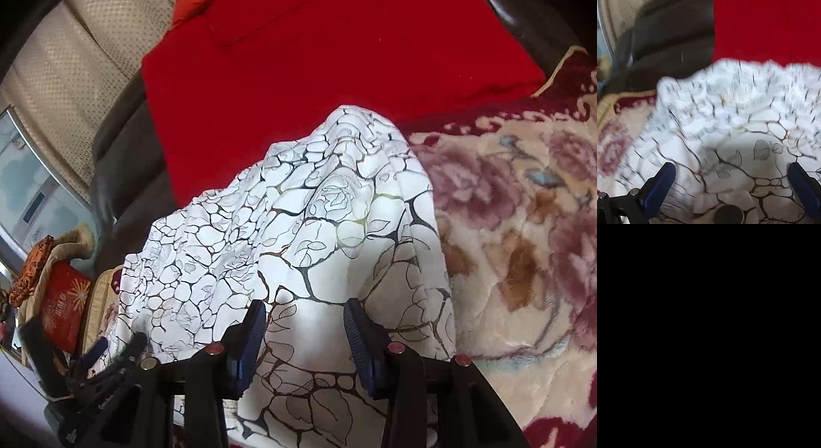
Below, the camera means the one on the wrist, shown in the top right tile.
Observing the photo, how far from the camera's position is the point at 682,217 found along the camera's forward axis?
83mm

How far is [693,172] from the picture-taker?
119 millimetres

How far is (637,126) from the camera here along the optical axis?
30.6 cm

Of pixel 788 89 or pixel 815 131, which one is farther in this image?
pixel 788 89

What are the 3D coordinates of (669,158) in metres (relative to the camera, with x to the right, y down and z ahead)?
(-0.043, 0.048, 0.132)

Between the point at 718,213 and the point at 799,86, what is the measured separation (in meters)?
0.232

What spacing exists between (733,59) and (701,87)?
8.08 inches

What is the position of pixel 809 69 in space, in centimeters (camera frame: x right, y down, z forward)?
(21.9, -10.3, 22.5)

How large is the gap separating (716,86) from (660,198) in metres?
0.188

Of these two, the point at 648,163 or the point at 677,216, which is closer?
the point at 677,216

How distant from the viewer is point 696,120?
0.598 feet

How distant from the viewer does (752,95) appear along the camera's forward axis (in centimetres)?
19.2

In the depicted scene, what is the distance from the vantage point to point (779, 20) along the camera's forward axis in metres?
0.321

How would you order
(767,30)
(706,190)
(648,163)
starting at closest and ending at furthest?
(706,190) → (648,163) → (767,30)

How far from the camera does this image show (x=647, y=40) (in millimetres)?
528

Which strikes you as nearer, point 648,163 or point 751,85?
point 648,163

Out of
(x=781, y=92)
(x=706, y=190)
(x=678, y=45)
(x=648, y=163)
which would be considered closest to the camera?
(x=706, y=190)

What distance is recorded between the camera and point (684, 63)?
433 millimetres

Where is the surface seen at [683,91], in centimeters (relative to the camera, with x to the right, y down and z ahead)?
(-4.9, -3.9, 24.4)

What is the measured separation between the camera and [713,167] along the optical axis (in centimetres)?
12.2

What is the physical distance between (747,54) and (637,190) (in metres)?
0.406

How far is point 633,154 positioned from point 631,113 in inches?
10.90

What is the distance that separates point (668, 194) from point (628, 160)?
0.275ft
